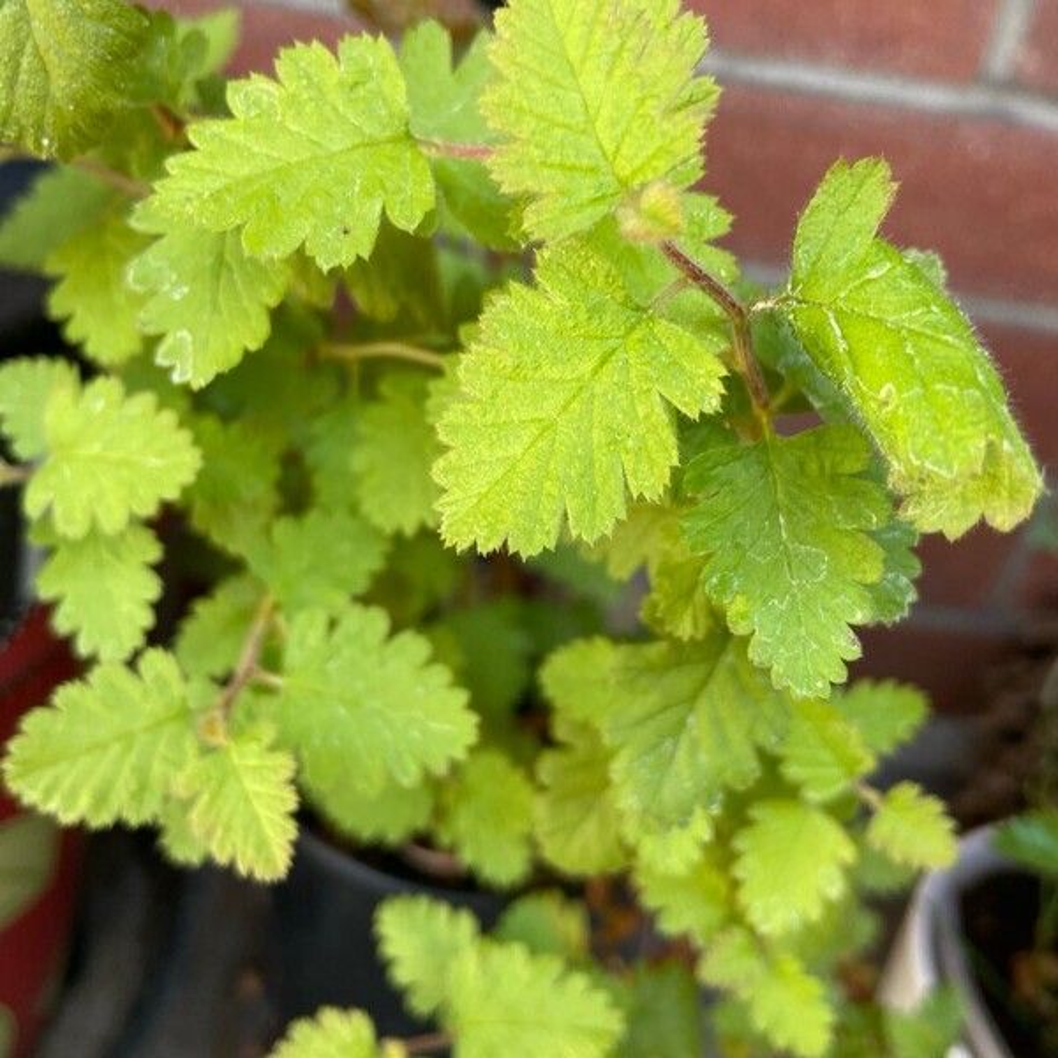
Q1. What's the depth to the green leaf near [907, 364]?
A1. 333 mm

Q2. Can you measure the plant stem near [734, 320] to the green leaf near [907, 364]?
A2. 40 mm

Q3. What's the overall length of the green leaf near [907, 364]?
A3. 66 mm

